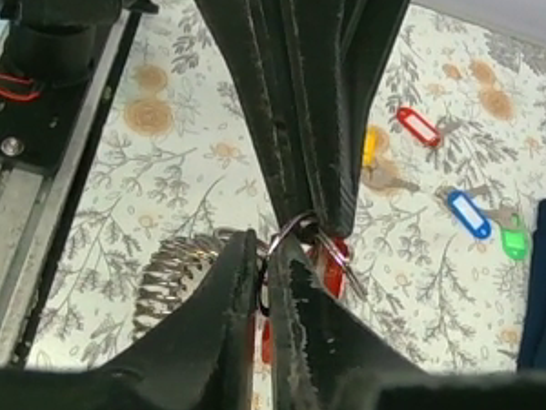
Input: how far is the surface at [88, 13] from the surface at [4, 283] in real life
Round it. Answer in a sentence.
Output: The actual distance between the surface at [4, 283] and the surface at [88, 13] is close to 0.18 m.
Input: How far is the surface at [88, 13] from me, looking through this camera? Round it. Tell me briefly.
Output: The surface at [88, 13] sits 0.46 m from the camera.
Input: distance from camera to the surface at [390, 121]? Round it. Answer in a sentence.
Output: From the viewpoint of this photo, the surface at [390, 121] is 0.65 m away.
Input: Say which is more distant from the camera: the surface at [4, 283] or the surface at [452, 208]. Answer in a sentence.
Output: Between the surface at [452, 208] and the surface at [4, 283], the one that lies farther from the camera is the surface at [452, 208].
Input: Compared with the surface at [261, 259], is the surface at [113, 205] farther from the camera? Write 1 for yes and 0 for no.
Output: 1
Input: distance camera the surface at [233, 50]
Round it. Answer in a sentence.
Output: Relative to the camera, the surface at [233, 50] sits at a depth of 0.13 m.
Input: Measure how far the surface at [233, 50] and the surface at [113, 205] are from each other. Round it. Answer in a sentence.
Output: Measured in 3D, the distance from the surface at [233, 50] to the surface at [113, 205] is 0.40 m.
